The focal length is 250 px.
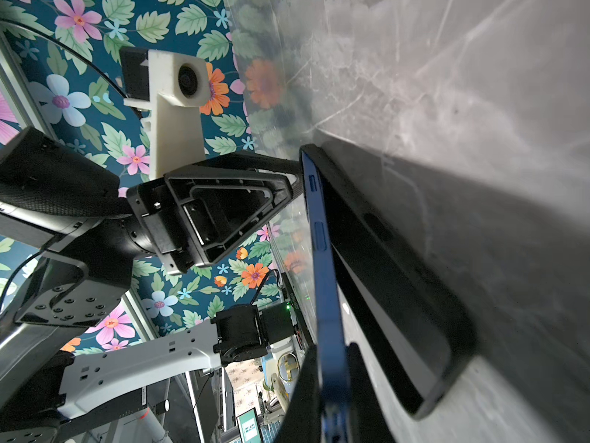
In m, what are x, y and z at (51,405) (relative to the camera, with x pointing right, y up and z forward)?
(-0.301, -0.215, 0.368)

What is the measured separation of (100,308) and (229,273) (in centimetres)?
57.3

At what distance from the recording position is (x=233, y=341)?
1.467 feet

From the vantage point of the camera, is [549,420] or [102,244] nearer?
[549,420]

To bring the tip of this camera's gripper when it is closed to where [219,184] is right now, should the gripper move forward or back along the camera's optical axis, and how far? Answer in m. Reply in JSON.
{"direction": "forward", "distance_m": 0.076}

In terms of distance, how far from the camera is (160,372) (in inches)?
16.36

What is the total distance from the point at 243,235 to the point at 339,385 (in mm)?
127

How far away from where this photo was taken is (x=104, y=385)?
15.30 inches

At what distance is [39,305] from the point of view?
0.244 meters

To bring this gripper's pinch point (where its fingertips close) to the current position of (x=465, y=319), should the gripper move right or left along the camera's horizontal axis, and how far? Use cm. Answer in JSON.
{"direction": "right", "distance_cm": 4.2}

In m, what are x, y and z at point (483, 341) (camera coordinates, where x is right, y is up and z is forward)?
(0.060, -0.036, 0.071)

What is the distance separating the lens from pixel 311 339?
0.431 metres

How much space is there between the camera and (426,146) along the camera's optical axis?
7.5 cm

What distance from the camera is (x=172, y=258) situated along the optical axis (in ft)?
0.609

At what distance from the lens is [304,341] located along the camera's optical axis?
45.2 centimetres

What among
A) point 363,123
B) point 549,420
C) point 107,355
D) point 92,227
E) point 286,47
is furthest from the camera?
point 107,355

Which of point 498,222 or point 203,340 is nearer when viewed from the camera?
point 498,222

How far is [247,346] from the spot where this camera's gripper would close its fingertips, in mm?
406

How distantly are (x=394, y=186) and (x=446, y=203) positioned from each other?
28mm

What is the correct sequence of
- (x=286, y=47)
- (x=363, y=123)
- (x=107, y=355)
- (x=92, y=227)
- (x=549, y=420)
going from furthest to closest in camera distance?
1. (x=107, y=355)
2. (x=92, y=227)
3. (x=286, y=47)
4. (x=363, y=123)
5. (x=549, y=420)

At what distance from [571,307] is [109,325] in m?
0.966

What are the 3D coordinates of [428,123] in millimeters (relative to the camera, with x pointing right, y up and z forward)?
(42, 29, 72)

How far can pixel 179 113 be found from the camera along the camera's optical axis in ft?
0.660

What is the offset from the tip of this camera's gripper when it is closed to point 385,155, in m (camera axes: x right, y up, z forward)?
(0.025, 0.074, 0.003)

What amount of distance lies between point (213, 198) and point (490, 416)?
0.180 m

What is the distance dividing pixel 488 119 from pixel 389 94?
41 mm

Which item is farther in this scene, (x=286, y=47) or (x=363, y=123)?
(x=286, y=47)
